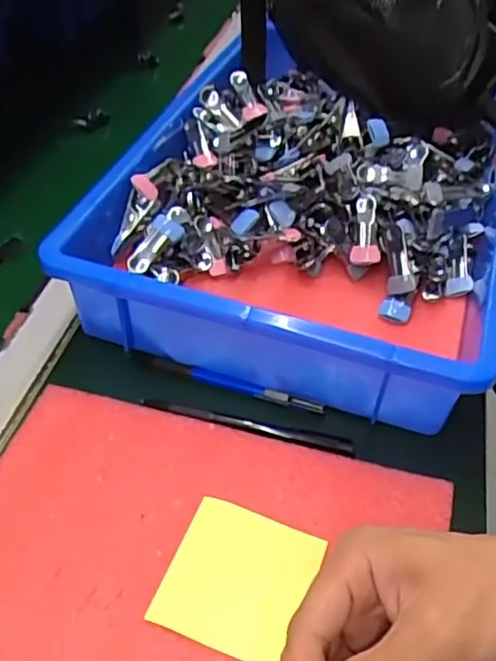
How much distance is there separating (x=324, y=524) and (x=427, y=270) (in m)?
0.221

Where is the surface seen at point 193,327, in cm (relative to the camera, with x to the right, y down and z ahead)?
(-3.4, -0.1, 39.5)

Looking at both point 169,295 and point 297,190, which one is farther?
point 297,190

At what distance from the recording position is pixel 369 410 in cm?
40.8

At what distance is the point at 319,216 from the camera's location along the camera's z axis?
0.490m

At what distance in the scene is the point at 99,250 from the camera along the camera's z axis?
467mm

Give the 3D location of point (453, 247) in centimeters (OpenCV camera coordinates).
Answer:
(15.5, -6.2, 47.6)

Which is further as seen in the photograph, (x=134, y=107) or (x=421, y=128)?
(x=134, y=107)

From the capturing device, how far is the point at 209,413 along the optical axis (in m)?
0.407

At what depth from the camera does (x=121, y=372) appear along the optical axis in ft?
1.419

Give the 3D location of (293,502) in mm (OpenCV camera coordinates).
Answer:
(27, 101, 362)

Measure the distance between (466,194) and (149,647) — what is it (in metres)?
0.394

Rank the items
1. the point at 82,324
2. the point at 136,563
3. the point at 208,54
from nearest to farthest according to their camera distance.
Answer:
the point at 136,563 < the point at 82,324 < the point at 208,54

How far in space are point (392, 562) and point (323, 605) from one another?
3.4cm

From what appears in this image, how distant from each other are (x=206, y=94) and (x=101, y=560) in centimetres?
39.2

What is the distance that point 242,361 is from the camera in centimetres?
41.2

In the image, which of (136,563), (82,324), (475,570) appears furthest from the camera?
(82,324)

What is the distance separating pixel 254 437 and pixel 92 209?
201 millimetres

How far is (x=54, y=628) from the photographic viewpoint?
0.308m

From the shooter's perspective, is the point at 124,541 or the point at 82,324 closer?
the point at 124,541

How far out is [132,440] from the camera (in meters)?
0.391

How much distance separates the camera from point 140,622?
1.015 ft

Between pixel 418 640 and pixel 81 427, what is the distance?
24.1 centimetres
